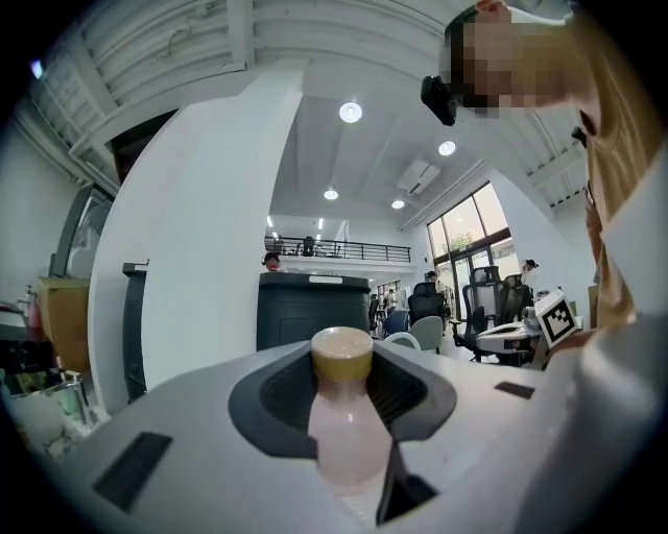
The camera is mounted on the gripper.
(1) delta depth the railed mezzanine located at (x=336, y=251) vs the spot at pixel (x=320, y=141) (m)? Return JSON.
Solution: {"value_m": 2.17}
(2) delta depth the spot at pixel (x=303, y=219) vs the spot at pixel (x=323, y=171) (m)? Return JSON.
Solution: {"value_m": 1.16}
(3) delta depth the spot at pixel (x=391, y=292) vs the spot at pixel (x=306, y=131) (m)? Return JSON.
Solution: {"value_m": 2.75}
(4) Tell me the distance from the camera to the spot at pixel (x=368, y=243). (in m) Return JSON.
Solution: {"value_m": 5.97}
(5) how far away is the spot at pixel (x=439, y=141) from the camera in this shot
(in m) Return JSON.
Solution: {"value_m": 3.15}
